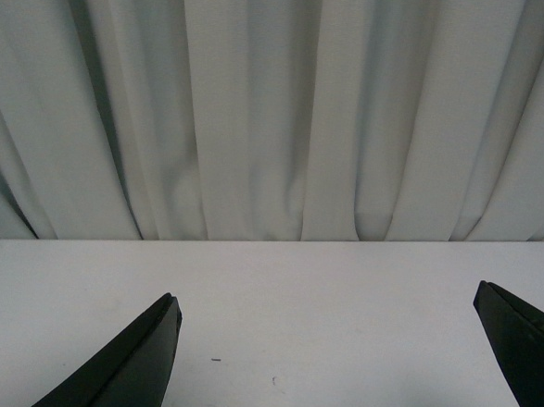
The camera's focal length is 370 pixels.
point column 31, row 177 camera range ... 50.8 cm
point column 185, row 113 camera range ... 46.0 cm
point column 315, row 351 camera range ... 38.6 cm
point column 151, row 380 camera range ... 8.6 cm
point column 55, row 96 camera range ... 43.9 cm
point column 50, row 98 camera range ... 44.1 cm
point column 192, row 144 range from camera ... 48.5 cm
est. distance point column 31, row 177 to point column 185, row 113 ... 23.9 cm
